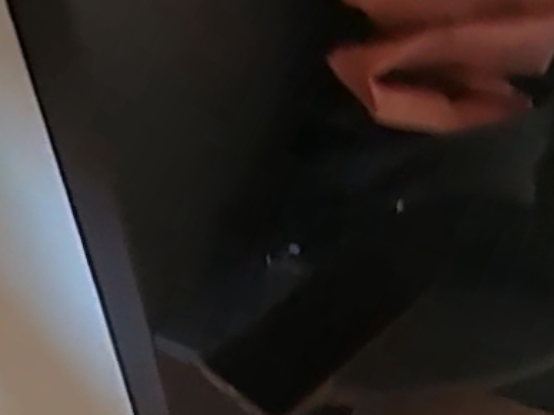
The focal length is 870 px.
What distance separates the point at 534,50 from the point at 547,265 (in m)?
0.157

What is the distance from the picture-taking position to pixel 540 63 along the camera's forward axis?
649 mm

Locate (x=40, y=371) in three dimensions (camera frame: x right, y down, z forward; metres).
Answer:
(-0.217, 0.151, 0.798)

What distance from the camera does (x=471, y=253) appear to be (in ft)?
2.110

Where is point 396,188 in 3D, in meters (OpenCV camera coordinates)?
(0.089, -0.014, 0.654)

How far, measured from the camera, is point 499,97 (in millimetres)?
688

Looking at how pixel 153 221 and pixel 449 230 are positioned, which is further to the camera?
pixel 153 221

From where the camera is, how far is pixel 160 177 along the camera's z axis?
71.4 centimetres

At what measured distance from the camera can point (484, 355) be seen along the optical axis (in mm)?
593

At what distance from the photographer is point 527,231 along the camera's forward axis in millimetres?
622

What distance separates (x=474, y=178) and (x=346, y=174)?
3.80 inches

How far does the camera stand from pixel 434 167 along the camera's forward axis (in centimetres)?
63.8

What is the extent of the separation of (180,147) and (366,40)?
0.551 feet

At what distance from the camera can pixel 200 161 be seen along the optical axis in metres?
0.696

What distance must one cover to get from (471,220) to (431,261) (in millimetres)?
44

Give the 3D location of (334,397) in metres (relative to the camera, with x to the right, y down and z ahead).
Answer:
(0.061, 0.202, 0.917)

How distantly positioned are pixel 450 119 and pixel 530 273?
126 millimetres

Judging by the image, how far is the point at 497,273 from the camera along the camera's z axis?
0.636 meters

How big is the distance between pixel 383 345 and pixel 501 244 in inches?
4.49

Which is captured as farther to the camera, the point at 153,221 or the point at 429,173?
the point at 153,221
